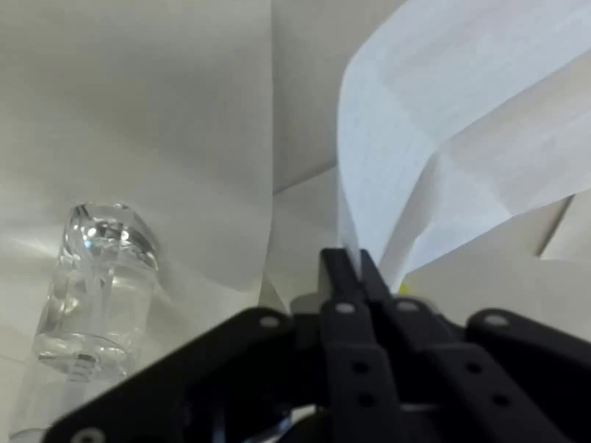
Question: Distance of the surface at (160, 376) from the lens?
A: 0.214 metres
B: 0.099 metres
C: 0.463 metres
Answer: B

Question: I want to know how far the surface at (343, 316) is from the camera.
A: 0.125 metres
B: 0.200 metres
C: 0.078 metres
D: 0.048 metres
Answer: A

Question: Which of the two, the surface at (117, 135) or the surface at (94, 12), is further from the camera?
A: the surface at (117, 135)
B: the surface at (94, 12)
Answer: A

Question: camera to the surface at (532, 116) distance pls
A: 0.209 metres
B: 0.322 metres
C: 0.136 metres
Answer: A

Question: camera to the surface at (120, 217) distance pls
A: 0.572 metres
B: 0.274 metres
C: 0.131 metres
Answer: B

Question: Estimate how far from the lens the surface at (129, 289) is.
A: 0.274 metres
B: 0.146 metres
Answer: A

